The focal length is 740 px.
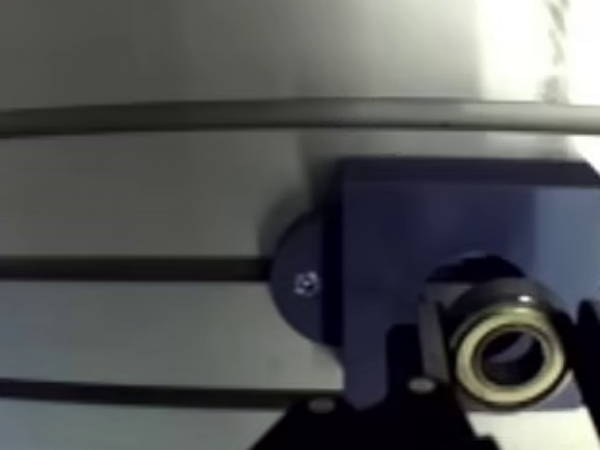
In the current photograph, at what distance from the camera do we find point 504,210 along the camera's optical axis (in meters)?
0.194

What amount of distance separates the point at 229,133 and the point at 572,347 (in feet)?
0.374

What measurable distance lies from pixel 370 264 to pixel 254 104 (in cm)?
5.9

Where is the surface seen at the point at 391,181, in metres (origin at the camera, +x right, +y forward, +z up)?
(0.024, 0.195, 0.012)

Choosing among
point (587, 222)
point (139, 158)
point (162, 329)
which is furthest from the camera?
point (162, 329)

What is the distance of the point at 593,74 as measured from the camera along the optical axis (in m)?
0.201

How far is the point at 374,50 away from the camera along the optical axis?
0.670ft

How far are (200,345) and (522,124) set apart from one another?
0.126 m

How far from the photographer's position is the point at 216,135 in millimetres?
217

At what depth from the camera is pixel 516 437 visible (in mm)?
252

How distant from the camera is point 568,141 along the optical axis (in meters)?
0.209

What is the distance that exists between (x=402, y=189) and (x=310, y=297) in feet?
0.163

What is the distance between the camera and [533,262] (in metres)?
0.199

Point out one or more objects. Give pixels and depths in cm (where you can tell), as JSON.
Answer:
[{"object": "steel ring bearing", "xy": [510, 352]}, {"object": "dark blue-grey housing", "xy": [399, 218], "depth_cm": 19.7}]

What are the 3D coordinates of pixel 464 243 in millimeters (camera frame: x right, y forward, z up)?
(45, 198, -5)

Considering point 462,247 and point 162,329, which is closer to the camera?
point 462,247

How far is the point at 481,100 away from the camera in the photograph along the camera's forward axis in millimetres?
207

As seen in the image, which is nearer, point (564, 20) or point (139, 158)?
point (564, 20)
